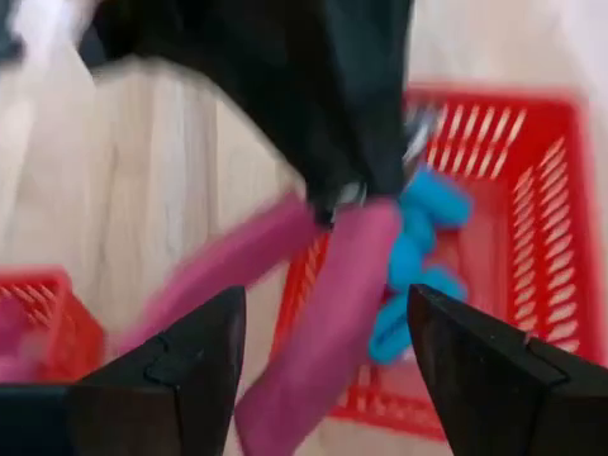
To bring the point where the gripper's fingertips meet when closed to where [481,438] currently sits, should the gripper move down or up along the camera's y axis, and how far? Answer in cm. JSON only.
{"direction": "down", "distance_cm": 2.0}

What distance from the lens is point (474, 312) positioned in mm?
88

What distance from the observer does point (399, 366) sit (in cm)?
19.3

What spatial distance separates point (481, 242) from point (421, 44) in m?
0.150

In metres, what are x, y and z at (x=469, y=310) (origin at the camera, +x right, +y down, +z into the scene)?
(0.035, 0.018, 0.089)

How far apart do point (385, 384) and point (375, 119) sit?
0.430 feet

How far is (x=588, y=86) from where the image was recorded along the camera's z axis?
256 mm

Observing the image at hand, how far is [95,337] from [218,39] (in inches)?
6.49

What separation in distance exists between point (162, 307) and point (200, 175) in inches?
5.97

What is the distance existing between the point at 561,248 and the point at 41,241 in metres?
0.277

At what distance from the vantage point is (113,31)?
0.129 meters

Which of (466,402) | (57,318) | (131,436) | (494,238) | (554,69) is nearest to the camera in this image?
(131,436)

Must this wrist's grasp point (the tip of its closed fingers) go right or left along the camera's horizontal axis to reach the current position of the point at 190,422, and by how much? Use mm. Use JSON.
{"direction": "left", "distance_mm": 24}

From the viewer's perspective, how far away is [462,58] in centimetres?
27.6

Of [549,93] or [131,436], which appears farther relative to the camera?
[549,93]

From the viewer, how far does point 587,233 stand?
157 millimetres

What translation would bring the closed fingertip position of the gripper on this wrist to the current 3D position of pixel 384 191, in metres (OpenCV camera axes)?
(0.016, -0.029, 0.009)

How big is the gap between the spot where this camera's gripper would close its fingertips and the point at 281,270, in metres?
0.113

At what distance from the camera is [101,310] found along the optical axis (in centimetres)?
22.1

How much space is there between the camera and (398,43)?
104 millimetres

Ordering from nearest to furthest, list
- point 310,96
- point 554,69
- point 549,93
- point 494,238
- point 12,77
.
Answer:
point 310,96, point 549,93, point 494,238, point 554,69, point 12,77

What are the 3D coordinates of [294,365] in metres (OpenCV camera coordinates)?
(-0.002, 0.031, 0.093)

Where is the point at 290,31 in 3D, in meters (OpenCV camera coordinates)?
(-0.003, -0.046, 0.096)

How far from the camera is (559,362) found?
0.067 metres

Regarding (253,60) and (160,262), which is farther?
(160,262)

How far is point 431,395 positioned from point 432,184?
0.137m

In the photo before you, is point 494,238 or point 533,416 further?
point 494,238
